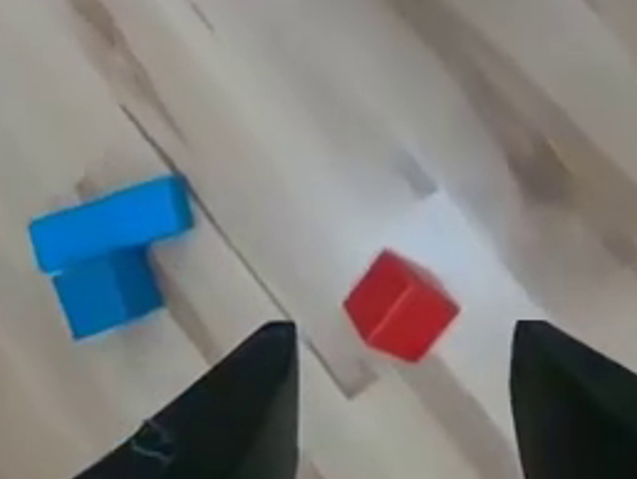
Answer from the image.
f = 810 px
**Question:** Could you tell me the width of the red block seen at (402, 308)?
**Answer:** 3.8 centimeters

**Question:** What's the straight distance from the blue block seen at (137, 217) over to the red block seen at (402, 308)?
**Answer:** 12.1 centimeters

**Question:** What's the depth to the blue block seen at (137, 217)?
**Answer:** 34.8 centimeters

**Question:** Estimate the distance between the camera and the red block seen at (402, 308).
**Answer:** 32.4 centimeters

